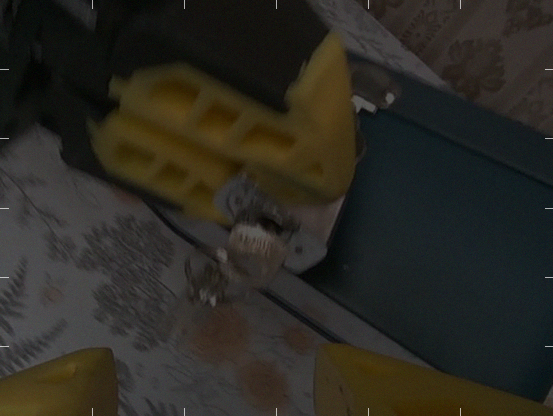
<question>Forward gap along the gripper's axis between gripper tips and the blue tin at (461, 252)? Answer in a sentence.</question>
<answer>Along where the gripper points, the separation between its tips and the blue tin at (461, 252) is 5.3 cm.</answer>
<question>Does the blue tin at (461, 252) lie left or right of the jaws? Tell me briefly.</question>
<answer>The blue tin at (461, 252) lies to the gripper's right.</answer>
